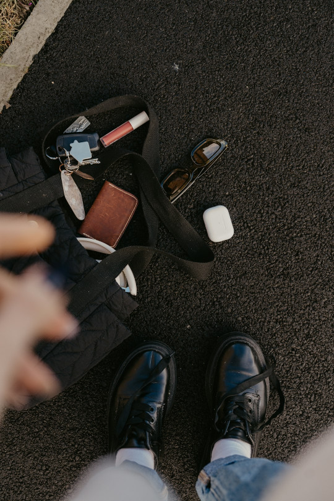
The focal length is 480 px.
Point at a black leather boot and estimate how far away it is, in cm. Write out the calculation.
Pixel: (238, 391)
Edge pixels: (240, 332), (252, 456)
Span in the image = sqrt((252 - 240)**2 + (456 - 332)**2) = 125 px
Physical span ~ 18.7 cm
Distance from the camera = focal length * physical span / span in the image = 480 * 18.7 / 125 = 71.8 cm
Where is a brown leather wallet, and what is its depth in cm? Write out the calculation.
Pixel: (109, 214)
Edge pixels: (95, 238), (124, 190)
Span in the image = sqrt((124 - 95)**2 + (238 - 190)**2) = 56 px
Physical span ~ 8.4 cm
Distance from the camera = focal length * physical span / span in the image = 480 * 8.4 / 56 = 72.0 cm
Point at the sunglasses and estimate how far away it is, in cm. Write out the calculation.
Pixel: (196, 169)
Edge pixels: (166, 194), (222, 139)
Span in the image = sqrt((222 - 166)**2 + (194 - 139)**2) = 78 px
Physical span ~ 12.0 cm
Distance from the camera = focal length * physical span / span in the image = 480 * 12.0 / 78 = 73.8 cm
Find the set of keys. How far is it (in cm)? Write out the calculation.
Pixel: (73, 160)
Edge pixels: (75, 214), (80, 117)
Span in the image = sqrt((80 - 75)**2 + (214 - 117)**2) = 97 px
Physical span ~ 14.4 cm
Distance from the camera = focal length * physical span / span in the image = 480 * 14.4 / 97 = 71.3 cm
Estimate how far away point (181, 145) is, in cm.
74.8
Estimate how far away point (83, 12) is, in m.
0.740
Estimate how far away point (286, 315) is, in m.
0.745
